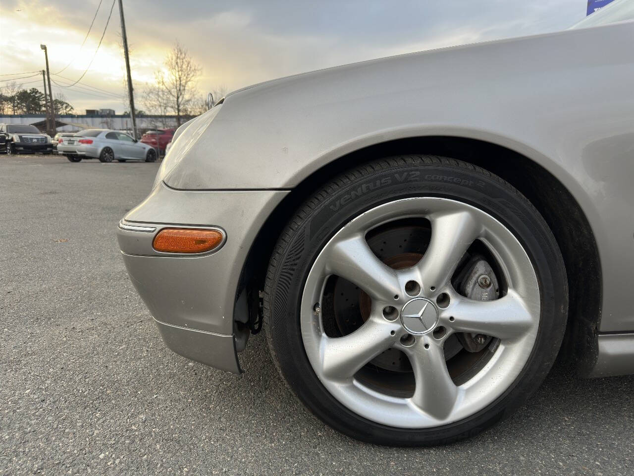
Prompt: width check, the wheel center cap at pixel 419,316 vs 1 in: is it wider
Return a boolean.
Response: true

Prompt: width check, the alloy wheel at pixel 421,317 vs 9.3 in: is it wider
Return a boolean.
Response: true

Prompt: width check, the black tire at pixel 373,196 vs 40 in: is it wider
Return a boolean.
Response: false

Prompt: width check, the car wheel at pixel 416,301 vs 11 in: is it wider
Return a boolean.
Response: true

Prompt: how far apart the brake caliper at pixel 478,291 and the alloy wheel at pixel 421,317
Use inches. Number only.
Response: 6

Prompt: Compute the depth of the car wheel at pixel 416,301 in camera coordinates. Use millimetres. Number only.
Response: 977

